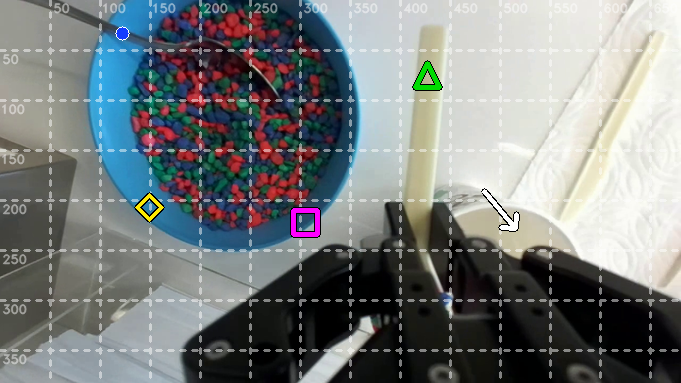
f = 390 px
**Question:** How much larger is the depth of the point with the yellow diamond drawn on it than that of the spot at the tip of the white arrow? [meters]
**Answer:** 0.068

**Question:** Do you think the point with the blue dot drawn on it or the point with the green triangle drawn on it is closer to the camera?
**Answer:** point with the green triangle drawn on it

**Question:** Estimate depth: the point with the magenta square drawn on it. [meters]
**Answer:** 0.257

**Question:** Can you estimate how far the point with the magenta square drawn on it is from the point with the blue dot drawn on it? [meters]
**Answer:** 0.159

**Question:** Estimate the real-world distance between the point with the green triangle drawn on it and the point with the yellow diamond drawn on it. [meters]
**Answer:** 0.211

